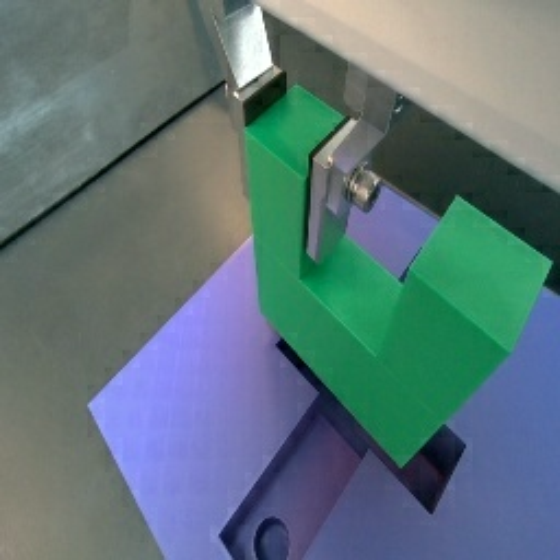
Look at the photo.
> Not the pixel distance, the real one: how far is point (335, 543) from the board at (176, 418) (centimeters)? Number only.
9.8
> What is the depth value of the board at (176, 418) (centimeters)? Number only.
19.4
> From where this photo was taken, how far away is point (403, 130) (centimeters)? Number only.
33.1
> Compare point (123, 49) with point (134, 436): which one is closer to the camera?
point (134, 436)
